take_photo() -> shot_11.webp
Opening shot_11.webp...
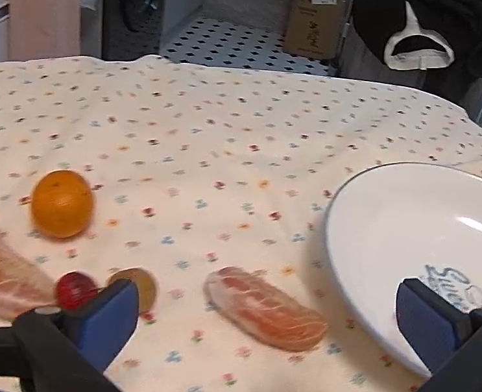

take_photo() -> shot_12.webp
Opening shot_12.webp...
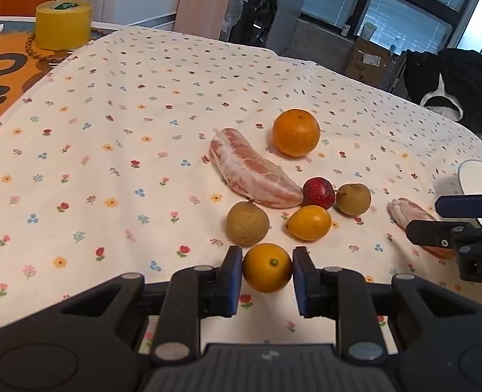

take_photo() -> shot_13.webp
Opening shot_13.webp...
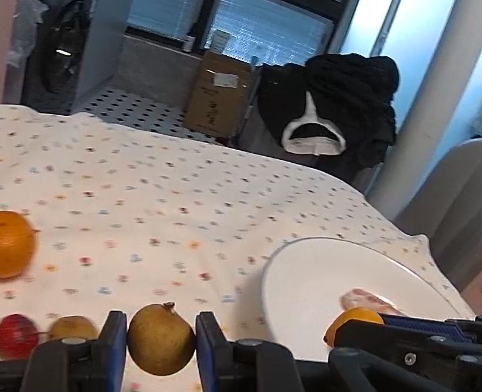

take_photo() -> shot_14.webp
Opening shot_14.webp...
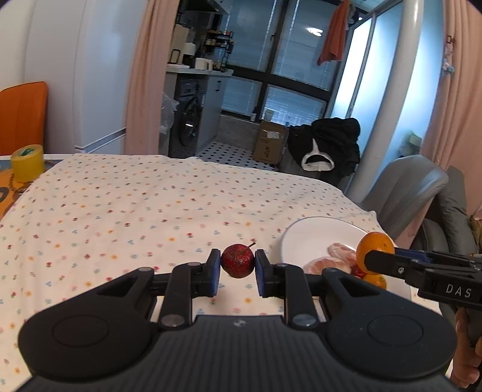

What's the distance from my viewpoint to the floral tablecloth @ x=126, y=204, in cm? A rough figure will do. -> about 32 cm
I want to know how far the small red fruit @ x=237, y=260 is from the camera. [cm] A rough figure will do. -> about 14 cm
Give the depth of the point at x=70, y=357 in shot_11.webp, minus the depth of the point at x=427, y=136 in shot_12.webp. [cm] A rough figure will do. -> -35 cm
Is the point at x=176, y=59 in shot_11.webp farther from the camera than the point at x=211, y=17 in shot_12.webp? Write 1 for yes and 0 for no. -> 1
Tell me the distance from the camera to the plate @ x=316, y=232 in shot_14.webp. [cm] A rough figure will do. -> about 32 cm
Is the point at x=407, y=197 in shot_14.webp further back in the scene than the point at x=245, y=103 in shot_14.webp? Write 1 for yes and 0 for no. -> 0
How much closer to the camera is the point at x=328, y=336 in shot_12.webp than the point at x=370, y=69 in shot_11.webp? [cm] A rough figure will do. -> 106 cm
